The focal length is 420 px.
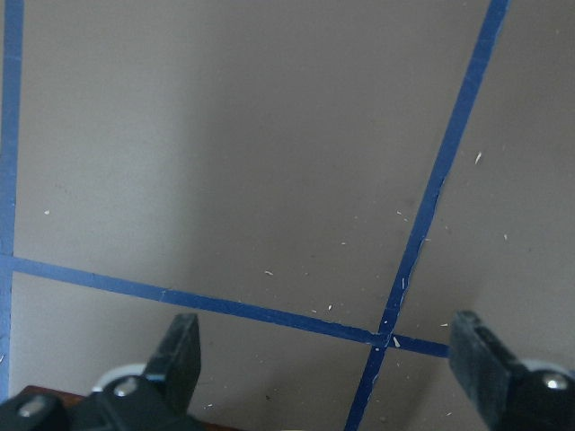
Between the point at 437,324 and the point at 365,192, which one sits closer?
the point at 365,192

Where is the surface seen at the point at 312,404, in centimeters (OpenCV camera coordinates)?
(1.2, 12.9, 28.4)

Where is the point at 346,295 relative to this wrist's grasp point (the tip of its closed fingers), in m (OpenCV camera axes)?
(0.021, 0.012, 0.102)

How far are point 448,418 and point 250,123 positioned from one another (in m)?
0.237

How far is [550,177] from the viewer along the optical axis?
0.239m

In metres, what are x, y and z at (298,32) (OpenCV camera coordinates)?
(0.002, -0.094, 0.218)

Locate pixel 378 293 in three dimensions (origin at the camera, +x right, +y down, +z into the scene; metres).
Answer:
(0.052, 0.049, 0.260)

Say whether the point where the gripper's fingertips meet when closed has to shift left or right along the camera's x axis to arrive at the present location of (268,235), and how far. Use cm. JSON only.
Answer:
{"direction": "left", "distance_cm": 2.7}

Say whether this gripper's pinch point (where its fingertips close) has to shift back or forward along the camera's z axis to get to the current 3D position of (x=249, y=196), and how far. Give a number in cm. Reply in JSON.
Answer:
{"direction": "forward", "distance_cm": 8.4}

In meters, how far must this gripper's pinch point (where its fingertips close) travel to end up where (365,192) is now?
0.102

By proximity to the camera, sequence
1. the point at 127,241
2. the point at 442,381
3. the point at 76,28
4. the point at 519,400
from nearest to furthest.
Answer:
the point at 519,400, the point at 76,28, the point at 127,241, the point at 442,381

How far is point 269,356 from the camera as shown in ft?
0.898

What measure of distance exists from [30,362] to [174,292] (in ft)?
0.371

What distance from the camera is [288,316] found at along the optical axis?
0.265 m

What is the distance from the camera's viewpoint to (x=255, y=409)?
285 mm

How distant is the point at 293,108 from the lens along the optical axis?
0.229 meters

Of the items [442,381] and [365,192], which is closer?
[365,192]

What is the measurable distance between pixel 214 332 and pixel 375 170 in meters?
0.144

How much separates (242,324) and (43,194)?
0.141 meters

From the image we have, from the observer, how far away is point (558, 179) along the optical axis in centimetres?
23.9

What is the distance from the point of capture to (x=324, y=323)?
26.7cm

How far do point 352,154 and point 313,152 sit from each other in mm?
22

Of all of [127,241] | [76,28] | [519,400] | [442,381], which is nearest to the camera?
[519,400]

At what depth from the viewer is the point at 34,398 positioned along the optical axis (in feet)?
0.306

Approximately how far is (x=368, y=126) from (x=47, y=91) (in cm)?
17.6

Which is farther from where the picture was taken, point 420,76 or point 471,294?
point 471,294

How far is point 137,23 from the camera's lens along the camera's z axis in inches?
8.54
